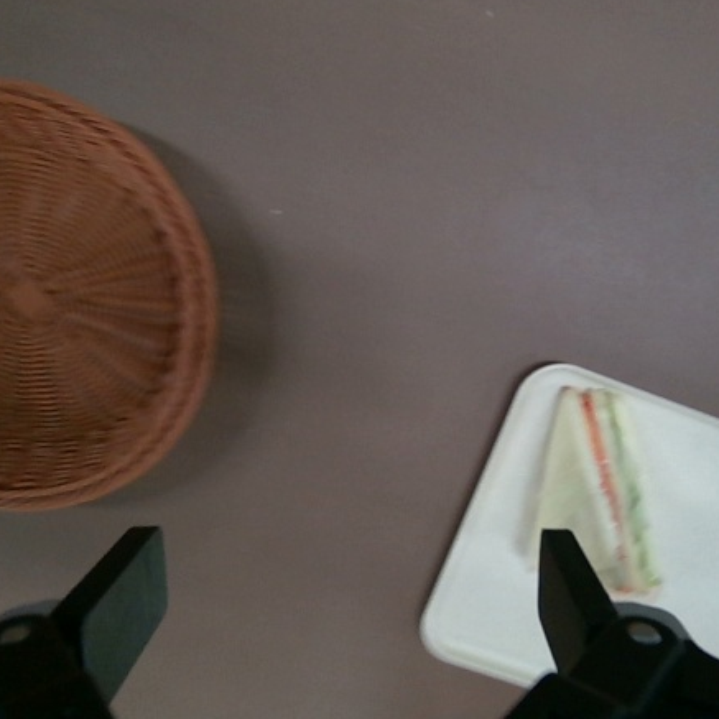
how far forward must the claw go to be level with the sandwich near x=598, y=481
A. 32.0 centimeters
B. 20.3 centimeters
A
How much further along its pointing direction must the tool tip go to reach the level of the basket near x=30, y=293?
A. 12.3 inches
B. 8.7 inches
A
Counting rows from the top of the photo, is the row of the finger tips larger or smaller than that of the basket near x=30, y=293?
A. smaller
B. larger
B
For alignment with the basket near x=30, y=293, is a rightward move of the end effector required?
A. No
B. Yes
A
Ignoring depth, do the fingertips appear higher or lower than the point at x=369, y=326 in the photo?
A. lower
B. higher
A
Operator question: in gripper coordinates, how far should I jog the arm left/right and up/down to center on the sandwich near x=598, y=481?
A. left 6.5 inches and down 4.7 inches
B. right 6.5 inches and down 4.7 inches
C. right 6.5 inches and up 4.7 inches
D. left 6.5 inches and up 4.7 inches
B
